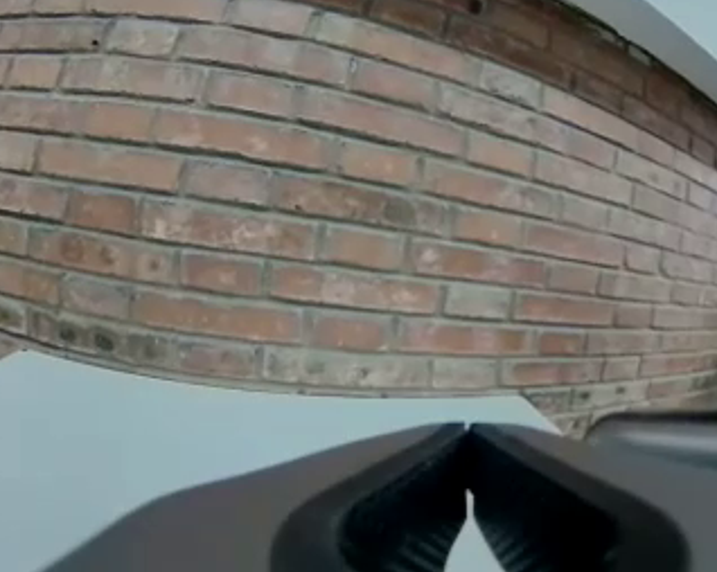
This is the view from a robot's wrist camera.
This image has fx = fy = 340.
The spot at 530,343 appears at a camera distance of 0.499 meters.
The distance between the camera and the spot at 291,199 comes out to 0.430 meters.
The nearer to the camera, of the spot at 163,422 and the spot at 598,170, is the spot at 163,422.
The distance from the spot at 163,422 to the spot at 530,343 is 0.519 meters.
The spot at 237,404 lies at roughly 0.441 meters from the camera.
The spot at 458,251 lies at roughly 0.460 meters from the camera.
